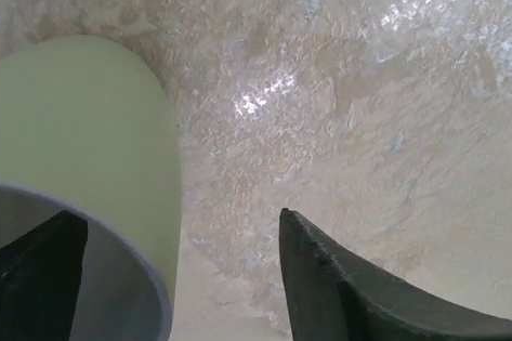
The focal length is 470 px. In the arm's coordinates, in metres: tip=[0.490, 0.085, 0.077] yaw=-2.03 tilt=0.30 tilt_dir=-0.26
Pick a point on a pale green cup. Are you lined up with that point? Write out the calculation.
Pale green cup: at (52, 138)
Spot straight below the gripper: (182, 217)
Error right in the picture ~ -0.025 m
Error up in the picture ~ 0.044 m
Picture right, in the arm's axes = (cos(yaw), sin(yaw)) = (cos(-2.03), sin(-2.03)) = (-0.443, -0.896)
Picture up, in the arm's axes = (-sin(yaw), cos(yaw)) = (0.896, -0.443)
Move = error right * picture right + error up * picture up = -0.025 * (-0.443, -0.896) + 0.044 * (0.896, -0.443) = (0.050, 0.003) m
Goal = tip + move = (0.490, 0.085) + (0.050, 0.003) = (0.540, 0.088) m
Length of the move = sqrt(0.050**2 + 0.003**2) = 0.050 m
Lined up (within 0.02 m)? 0.050 >= 0.02, so no
